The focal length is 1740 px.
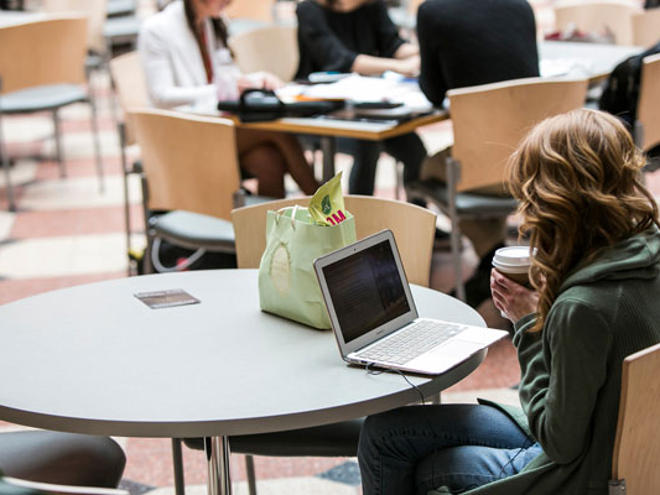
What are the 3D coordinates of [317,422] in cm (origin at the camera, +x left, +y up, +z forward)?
(2, -27, 270)

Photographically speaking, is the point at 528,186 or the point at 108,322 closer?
the point at 528,186

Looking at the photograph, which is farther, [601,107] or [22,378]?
[601,107]

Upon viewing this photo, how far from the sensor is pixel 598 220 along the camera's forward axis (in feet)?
8.83

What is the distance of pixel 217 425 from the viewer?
2646mm

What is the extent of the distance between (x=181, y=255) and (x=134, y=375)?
357cm

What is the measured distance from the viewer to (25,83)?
896cm

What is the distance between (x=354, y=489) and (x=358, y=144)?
285 cm

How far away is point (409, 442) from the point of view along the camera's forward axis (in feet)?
10.2

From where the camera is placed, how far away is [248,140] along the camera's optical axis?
21.6 ft

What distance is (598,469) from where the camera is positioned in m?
2.68

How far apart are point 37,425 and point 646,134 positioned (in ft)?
12.6

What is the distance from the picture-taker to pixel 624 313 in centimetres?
261

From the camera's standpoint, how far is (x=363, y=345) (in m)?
3.09

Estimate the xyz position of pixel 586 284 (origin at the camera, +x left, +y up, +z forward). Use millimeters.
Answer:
(-387, -55, 2623)

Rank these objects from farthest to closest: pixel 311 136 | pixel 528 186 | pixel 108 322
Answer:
pixel 311 136, pixel 108 322, pixel 528 186

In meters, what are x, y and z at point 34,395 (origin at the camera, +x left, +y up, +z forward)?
(0.48, -0.24, 2.83)

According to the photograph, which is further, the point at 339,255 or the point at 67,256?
the point at 67,256

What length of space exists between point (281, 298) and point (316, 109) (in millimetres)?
2770

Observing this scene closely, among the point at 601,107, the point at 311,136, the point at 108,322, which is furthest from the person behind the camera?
the point at 311,136

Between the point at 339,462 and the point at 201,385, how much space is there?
6.30ft

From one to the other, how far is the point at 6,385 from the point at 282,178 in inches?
148

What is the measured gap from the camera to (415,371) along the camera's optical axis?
2.90 meters
